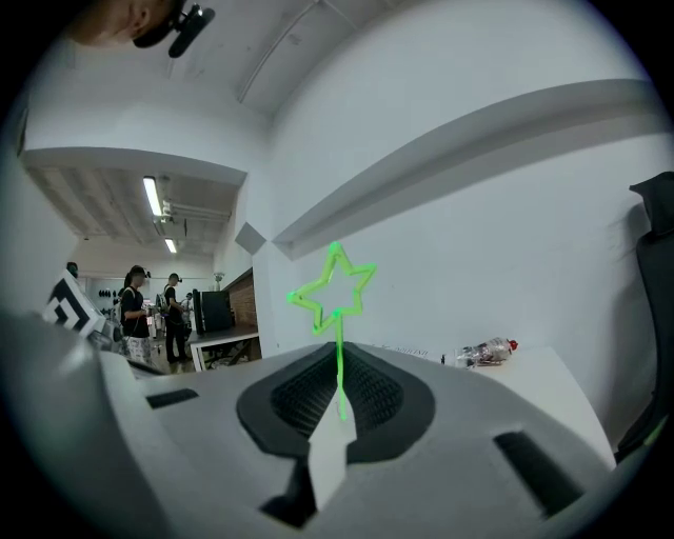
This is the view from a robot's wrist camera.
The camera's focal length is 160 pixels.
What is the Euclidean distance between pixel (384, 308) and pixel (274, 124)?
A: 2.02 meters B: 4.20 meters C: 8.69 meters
A
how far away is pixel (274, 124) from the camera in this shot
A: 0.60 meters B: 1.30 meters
B
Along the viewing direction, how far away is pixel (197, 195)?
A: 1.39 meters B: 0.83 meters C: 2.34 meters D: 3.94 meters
C
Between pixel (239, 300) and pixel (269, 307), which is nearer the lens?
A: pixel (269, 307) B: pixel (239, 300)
A
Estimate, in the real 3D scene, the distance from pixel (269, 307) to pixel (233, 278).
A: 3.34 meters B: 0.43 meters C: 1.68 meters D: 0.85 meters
C
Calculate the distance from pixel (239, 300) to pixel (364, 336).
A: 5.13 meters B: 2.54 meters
B
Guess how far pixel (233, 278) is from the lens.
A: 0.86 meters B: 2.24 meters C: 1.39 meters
B
